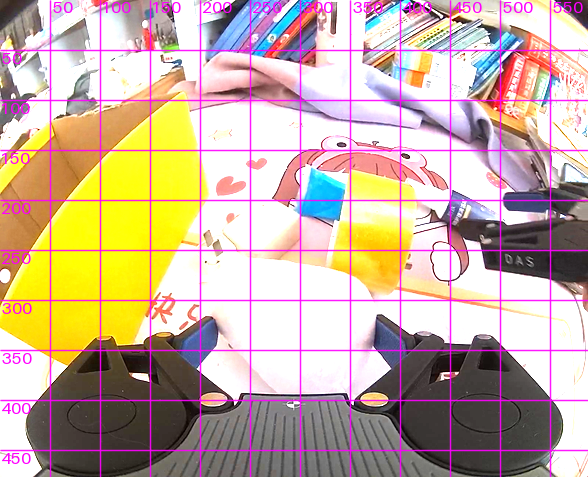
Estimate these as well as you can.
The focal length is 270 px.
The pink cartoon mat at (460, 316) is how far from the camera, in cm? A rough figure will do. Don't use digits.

Nineteen centimetres.

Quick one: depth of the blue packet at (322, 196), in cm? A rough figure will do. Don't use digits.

Twenty-four centimetres.

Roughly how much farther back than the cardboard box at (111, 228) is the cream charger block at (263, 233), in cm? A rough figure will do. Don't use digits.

Six centimetres.

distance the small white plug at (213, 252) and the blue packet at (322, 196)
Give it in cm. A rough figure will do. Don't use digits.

Eleven centimetres.

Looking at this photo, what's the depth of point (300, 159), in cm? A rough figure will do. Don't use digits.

Thirty-one centimetres.

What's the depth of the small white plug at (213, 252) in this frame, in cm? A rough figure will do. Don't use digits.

Twenty centimetres.

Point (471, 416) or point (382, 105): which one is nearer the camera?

Point (471, 416).

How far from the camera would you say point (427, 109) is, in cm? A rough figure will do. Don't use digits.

Thirty-four centimetres.

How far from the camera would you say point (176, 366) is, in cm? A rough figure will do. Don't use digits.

Seven centimetres.

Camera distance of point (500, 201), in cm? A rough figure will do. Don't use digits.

Twenty-eight centimetres.

